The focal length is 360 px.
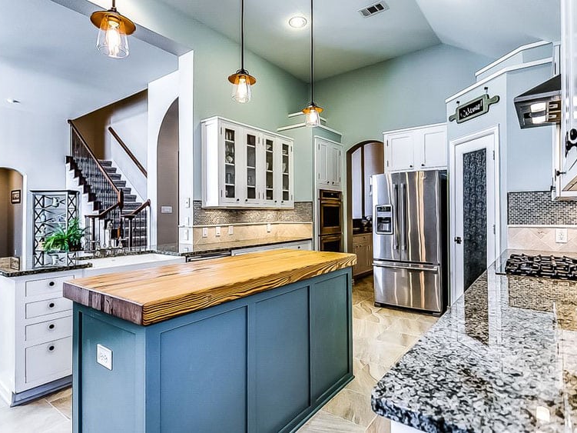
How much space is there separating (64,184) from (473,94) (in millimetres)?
8061

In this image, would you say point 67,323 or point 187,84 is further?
point 187,84

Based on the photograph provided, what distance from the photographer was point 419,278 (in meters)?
4.53

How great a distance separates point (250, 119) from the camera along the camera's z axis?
539cm

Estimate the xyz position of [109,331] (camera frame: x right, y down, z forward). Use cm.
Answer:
(-76, 49, 149)

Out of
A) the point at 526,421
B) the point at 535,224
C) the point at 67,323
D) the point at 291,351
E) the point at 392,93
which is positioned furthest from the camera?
the point at 392,93

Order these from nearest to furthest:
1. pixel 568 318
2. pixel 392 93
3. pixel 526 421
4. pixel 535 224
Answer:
pixel 526 421
pixel 568 318
pixel 535 224
pixel 392 93

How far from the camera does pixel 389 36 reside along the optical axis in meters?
4.97

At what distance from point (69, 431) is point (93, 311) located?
3.73 ft

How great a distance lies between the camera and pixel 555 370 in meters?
0.83

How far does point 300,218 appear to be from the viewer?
583 cm

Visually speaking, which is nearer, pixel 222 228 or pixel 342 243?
pixel 222 228

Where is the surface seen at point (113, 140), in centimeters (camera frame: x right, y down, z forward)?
(-399, -173, 801)

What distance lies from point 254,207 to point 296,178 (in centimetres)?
110

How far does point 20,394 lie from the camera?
2398 millimetres

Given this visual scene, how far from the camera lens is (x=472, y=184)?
13.5ft

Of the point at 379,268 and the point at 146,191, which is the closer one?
the point at 379,268

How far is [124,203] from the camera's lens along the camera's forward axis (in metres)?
7.08

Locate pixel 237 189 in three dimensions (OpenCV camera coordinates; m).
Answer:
(-0.68, -0.36, 4.70)

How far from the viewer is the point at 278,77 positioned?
6.00 meters

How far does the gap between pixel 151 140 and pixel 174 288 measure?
4.56m

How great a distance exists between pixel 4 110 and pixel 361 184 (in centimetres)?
759

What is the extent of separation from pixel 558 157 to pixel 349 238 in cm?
405
